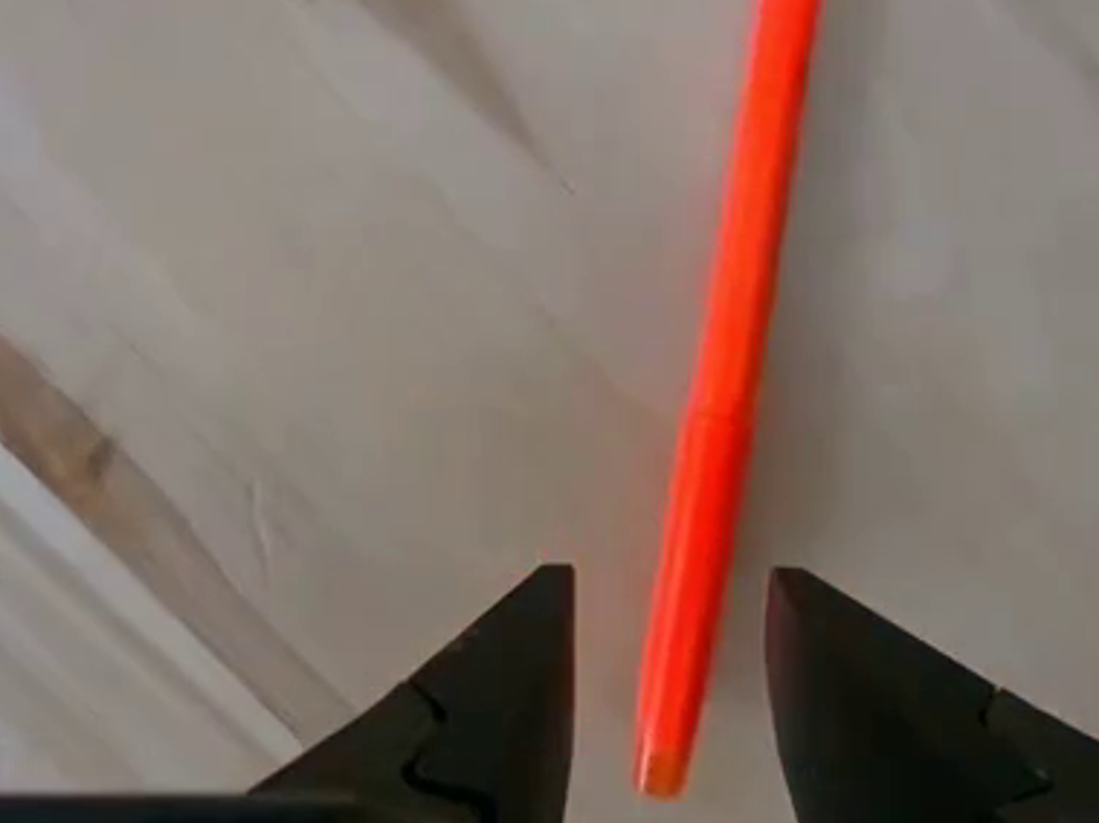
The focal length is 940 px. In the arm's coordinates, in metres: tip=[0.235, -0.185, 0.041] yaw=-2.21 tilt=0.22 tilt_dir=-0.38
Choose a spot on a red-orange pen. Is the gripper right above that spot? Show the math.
Red-orange pen: pixel (720, 415)
Going straight down, the gripper lands at: (680, 533)
Gap right in the picture ≈ 0.006 m
Gap up in the picture ≈ 0.019 m
Picture right, in the arm's axes = (cos(yaw), sin(yaw)) = (cos(-2.21), sin(-2.21)) = (-0.597, -0.803)
Picture up, in the arm's axes = (-sin(yaw), cos(yaw)) = (0.803, -0.597)
Move = gap right × picture right + gap up × picture up = 0.006 × (-0.597, -0.803) + 0.019 × (0.803, -0.597) = (0.012, -0.016) m
Goal = tip + move = (0.235, -0.185) + (0.012, -0.016) = (0.247, -0.201) m
Distance to move = √(0.012² + (-0.016)²) = 0.02000 m
Lined up (within 0.02 m)? 0.02000 ≥ 0.02, so no
